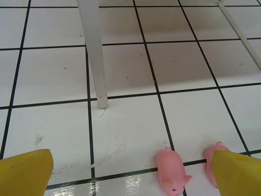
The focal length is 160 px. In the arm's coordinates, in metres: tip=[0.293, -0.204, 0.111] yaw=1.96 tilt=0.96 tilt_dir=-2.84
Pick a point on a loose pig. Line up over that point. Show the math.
Loose pig: pixel (172, 171)
Where the gripper would land: (119, 171)
Gap right in the image: about 0.053 m
Gap up in the image: about -0.001 m
Image right, in the arm's axes = (cos(yaw), sin(yaw)) = (cos(1.96), sin(1.96)) = (-0.379, 0.925)
Image up, in the arm's axes = (-sin(yaw), cos(yaw)) = (-0.925, -0.379)
Move = gap right * image right + gap up * image up = 0.053 * (-0.379, 0.925) + (-0.001) * (-0.925, -0.379) = (-0.019, 0.049) m
Goal = tip + move = (0.293, -0.204) + (-0.019, 0.049) = (0.274, -0.155) m
Distance to move = sqrt((-0.019)^2 + 0.049^2) = 0.053 m
Lined up to begin with (within 0.02 m)? 0.053 >= 0.02, so no
